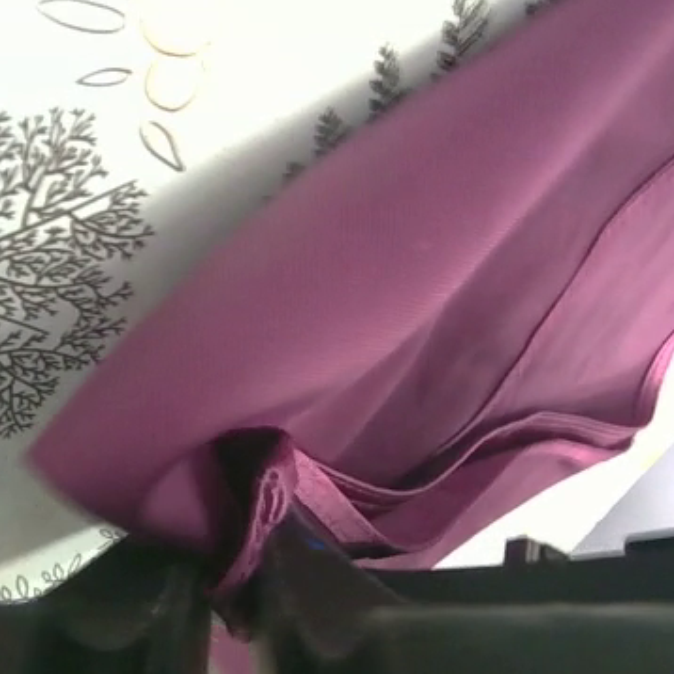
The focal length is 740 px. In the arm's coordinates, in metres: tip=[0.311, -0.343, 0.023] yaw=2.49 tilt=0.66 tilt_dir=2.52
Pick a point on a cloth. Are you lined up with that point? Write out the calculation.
Cloth: at (422, 379)
Going straight down, the gripper lands at: (219, 471)
Offset right in the picture ≈ 0.058 m
Offset up in the picture ≈ -0.006 m (as if seen from straight overhead; perspective puts the point's pixel above the landing spot)
Picture right, in the arm's axes = (cos(yaw), sin(yaw)) = (cos(2.49), sin(2.49)) = (-0.795, 0.606)
Picture up, in the arm's axes = (-sin(yaw), cos(yaw)) = (-0.606, -0.795)
Move = offset right * picture right + offset up * picture up = 0.058 * (-0.795, 0.606) + (-0.006) * (-0.606, -0.795) = (-0.042, 0.040) m
Goal = tip + move = (0.311, -0.343) + (-0.042, 0.040) = (0.269, -0.303) m
Distance to move = sqrt((-0.042)^2 + 0.040^2) = 0.058 m
Lined up (within 0.02 m)? 0.058 >= 0.02, so no
